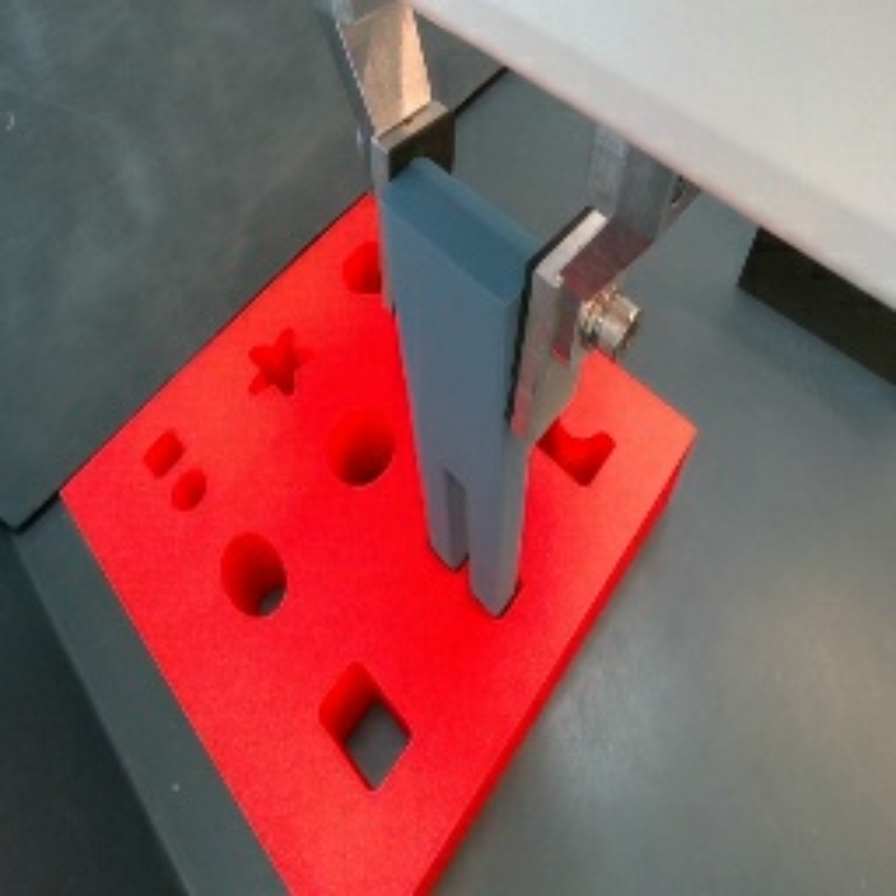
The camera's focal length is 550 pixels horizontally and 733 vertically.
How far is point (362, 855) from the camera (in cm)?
20.0
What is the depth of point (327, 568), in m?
0.249
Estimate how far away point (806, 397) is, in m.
0.320
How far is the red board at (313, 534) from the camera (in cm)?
26.2
